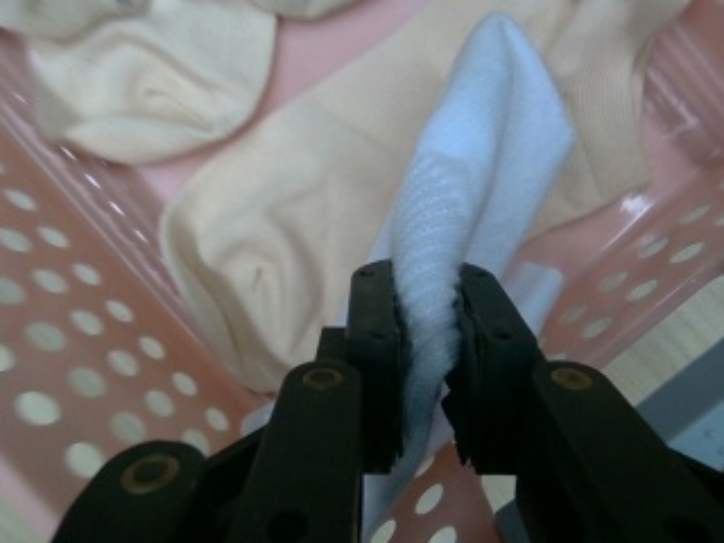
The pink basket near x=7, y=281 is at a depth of 125 mm.
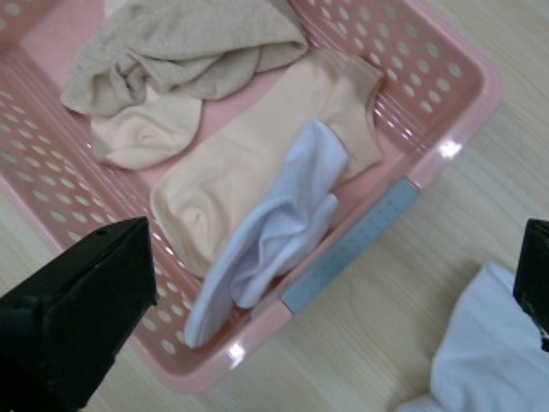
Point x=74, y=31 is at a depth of 291 mm.
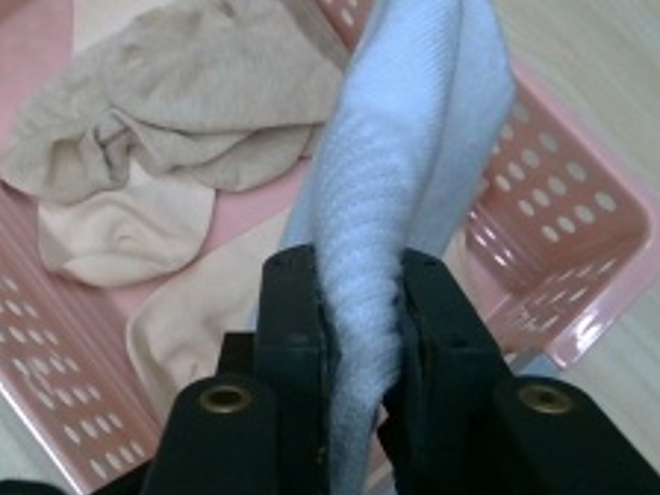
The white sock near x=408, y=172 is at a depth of 104 mm.
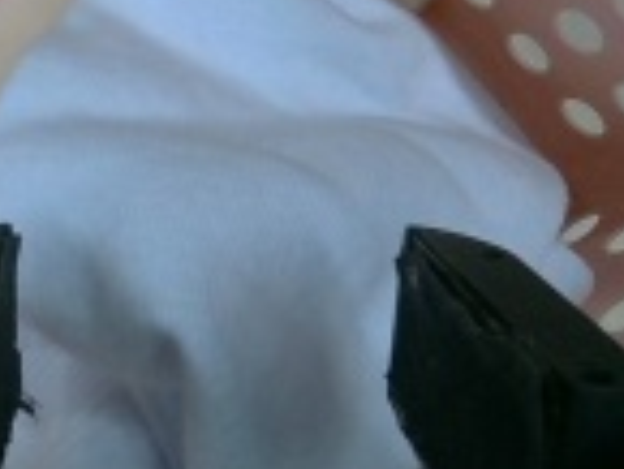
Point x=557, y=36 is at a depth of 164 mm.
